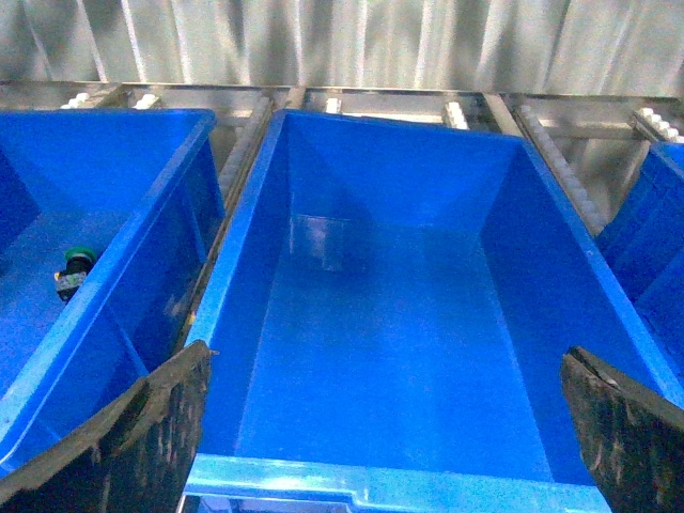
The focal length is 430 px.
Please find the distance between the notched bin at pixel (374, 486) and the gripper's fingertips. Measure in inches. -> Close to 5.8 in.
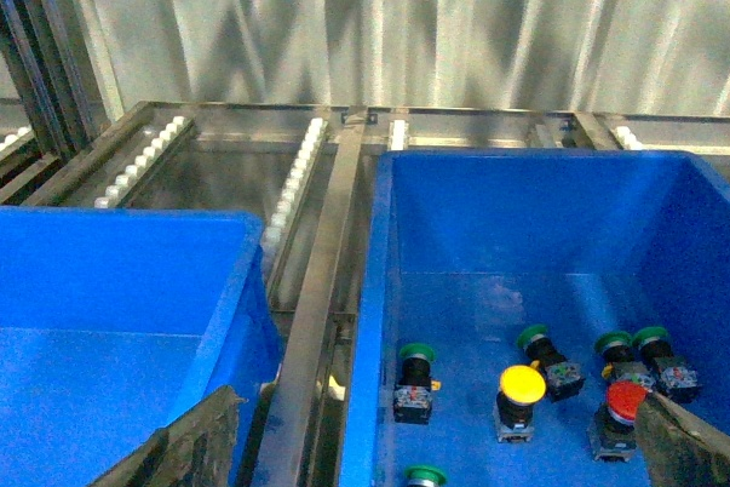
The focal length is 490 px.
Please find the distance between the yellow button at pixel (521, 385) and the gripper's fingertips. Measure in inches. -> Close to 13.2 in.
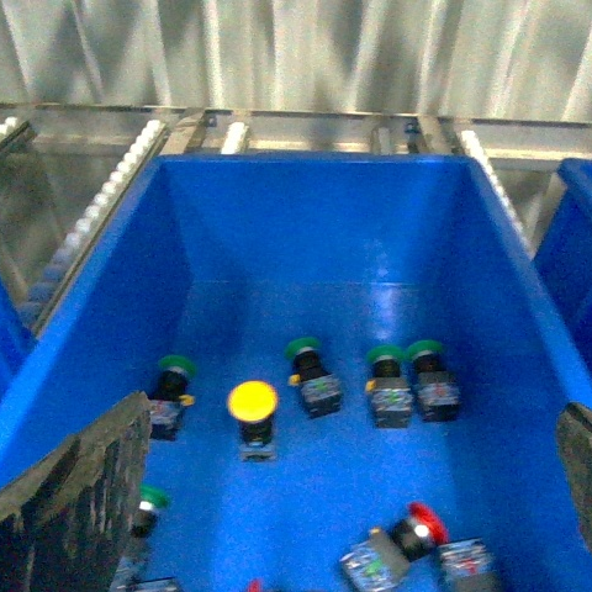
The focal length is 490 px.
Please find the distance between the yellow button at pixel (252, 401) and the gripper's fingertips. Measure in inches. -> Close to 13.9 in.
